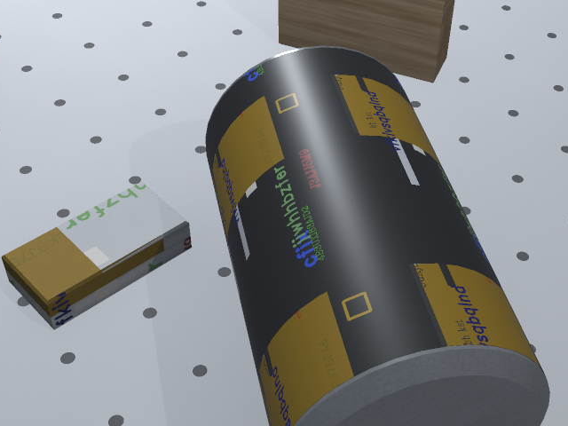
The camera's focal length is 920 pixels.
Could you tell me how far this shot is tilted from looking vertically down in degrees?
46 deg.
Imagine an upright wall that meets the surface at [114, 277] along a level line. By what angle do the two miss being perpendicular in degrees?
90 deg.
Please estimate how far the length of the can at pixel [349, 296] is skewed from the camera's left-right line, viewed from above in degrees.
78 deg.
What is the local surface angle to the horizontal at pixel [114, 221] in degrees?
0 deg.
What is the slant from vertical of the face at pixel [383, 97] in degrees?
60 deg.
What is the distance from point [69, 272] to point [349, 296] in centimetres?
11 cm.
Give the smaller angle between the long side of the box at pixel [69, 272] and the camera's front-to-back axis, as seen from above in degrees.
49 deg.
